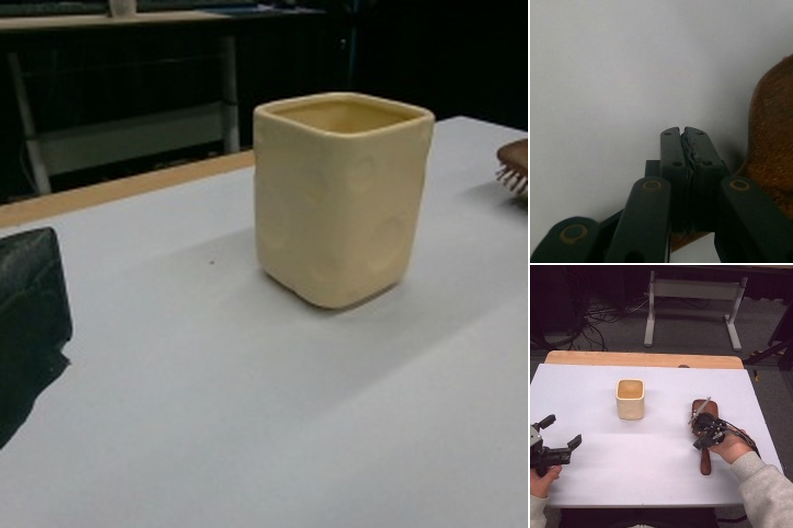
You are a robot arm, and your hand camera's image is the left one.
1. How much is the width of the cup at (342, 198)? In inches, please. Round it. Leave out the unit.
4
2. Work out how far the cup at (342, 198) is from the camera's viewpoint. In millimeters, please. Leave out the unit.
245
